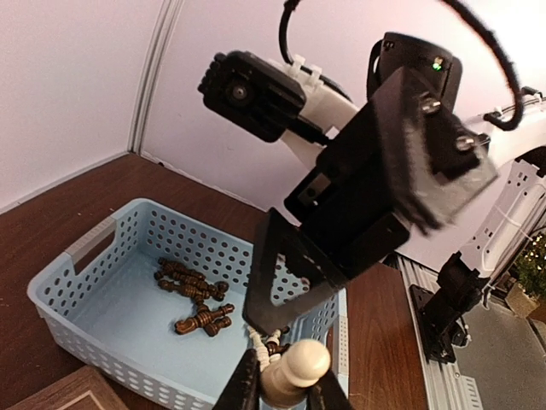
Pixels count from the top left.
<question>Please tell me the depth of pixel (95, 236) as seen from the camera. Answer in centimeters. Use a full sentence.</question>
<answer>The estimated depth of pixel (95, 236) from the camera is 26.0 cm.</answer>
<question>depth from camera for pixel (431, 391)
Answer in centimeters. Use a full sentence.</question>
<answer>The distance from the camera to pixel (431, 391) is 33.5 cm.</answer>
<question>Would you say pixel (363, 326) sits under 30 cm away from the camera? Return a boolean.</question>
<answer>False</answer>
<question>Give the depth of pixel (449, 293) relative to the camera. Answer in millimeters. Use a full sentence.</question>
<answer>In camera coordinates, pixel (449, 293) has a depth of 426 mm.</answer>
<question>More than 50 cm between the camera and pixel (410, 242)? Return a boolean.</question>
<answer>True</answer>
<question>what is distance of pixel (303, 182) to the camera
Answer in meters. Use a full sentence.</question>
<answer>The depth of pixel (303, 182) is 0.183 m.</answer>
